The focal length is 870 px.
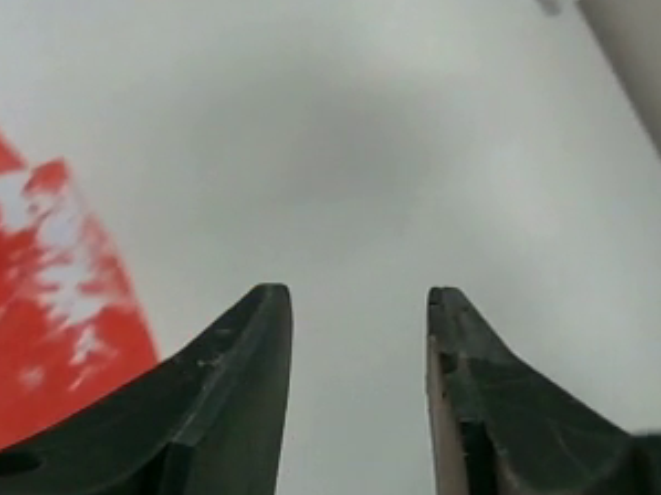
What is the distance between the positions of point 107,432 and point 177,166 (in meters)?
0.336

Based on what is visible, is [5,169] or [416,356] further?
[416,356]

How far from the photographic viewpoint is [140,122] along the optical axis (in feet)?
1.346

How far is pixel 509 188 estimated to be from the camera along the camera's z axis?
57.3 cm

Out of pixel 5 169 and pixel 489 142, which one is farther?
pixel 489 142

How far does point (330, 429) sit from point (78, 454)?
343 millimetres

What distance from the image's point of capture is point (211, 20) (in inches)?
18.09

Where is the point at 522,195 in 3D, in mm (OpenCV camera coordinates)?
(129, -36, 580)

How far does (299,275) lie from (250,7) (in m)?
0.158

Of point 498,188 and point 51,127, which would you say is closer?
point 51,127

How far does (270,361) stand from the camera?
140 mm

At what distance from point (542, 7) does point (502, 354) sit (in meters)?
0.634

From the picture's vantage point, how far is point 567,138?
640mm

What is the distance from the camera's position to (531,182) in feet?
1.937

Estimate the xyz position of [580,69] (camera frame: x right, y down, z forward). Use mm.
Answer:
(204, -147, 693)

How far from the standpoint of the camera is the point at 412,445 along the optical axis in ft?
1.454

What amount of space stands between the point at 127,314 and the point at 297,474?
114 millimetres

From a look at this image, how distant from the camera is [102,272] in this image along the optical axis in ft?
1.123

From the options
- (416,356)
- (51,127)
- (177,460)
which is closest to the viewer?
(177,460)

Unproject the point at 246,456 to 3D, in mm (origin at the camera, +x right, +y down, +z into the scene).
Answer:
(-12, 29, 121)

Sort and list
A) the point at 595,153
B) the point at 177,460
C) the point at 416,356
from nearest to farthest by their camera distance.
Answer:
the point at 177,460 → the point at 416,356 → the point at 595,153

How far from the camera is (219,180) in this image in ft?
1.403

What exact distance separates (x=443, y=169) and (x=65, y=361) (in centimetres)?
28.9
